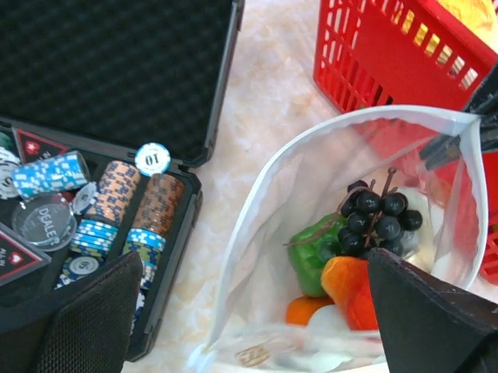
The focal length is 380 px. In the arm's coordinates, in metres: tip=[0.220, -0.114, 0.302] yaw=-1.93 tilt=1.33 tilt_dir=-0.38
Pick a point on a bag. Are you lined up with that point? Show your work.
Bag: pixel (346, 151)
Where the gripper would land if lowered straight down: (238, 345)
Offset right in the picture ≈ 0.062 m
Offset up in the picture ≈ 0.093 m
Picture right, in the arm's axes = (cos(yaw), sin(yaw)) = (cos(-1.93), sin(-1.93)) = (-0.352, -0.936)
Picture up, in the arm's axes = (-sin(yaw), cos(yaw)) = (0.936, -0.352)
Move = offset right × picture right + offset up × picture up = 0.062 × (-0.352, -0.936) + 0.093 × (0.936, -0.352) = (0.065, -0.091) m
New position = tip + move = (0.220, -0.114) + (0.065, -0.091) = (0.285, -0.205) m
Length of the move = √(0.065² + (-0.091)²) = 0.112 m
Lined up (within 0.02 m)? 0.112 ≥ 0.02, so no
